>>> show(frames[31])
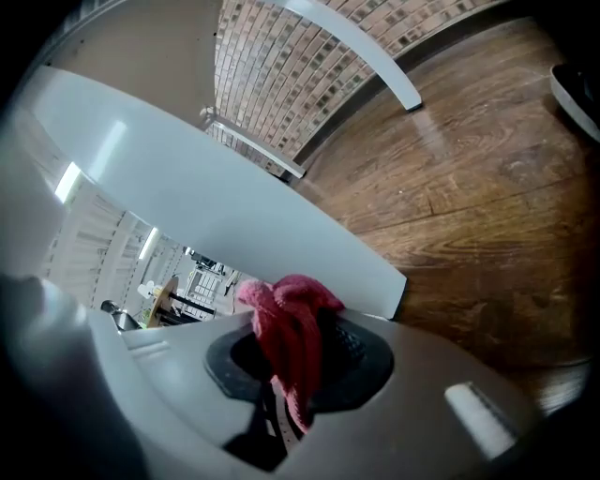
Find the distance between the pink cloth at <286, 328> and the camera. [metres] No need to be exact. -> 0.07
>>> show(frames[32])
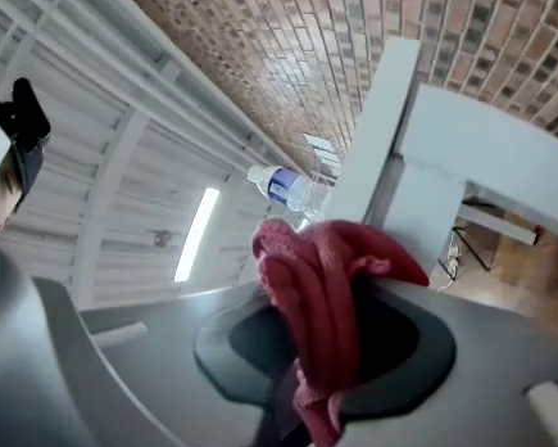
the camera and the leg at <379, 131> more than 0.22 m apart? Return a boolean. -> false
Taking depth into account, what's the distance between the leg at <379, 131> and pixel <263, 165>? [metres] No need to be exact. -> 2.90
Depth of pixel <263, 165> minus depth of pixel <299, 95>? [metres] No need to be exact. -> 1.85
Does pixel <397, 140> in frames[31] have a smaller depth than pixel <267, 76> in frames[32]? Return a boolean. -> true
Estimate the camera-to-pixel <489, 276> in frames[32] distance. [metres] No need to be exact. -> 0.67
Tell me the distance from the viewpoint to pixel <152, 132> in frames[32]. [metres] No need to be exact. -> 1.79
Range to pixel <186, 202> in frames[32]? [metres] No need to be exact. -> 2.61
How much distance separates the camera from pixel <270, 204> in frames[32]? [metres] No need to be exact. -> 4.19
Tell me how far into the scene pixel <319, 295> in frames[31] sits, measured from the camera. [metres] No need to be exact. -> 0.08
